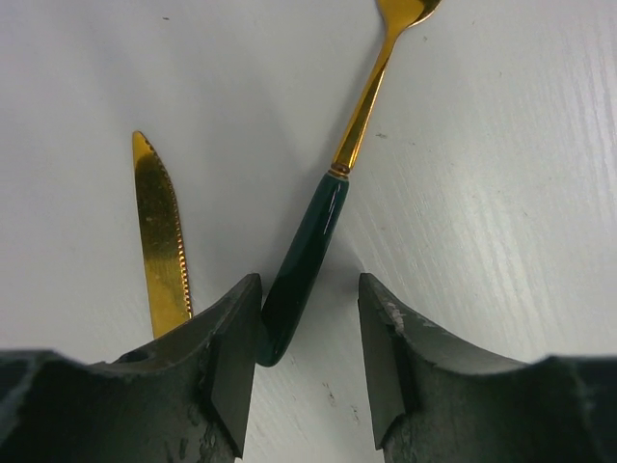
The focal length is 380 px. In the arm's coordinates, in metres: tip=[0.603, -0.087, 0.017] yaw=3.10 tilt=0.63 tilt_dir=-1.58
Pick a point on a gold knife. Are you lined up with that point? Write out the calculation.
Gold knife: at (157, 204)
Going straight down, the gripper lands at: (308, 279)
Offset right in the image ≈ -0.053 m
Offset up in the image ≈ 0.032 m
Image right, in the arm's axes = (cos(yaw), sin(yaw)) = (cos(3.10), sin(3.10)) = (-0.999, 0.042)
Image up, in the arm's axes = (-sin(yaw), cos(yaw)) = (-0.042, -0.999)
Move = offset right · image right + offset up · image up = -0.053 · (-0.999, 0.042) + 0.032 · (-0.042, -0.999) = (0.052, -0.034) m
New position = tip + move = (0.603, -0.087) + (0.052, -0.034) = (0.655, -0.121) m
Distance to move = √(0.052² + (-0.034)²) = 0.062 m
Lined up (within 0.02 m)? 0.062 ≥ 0.02, so no
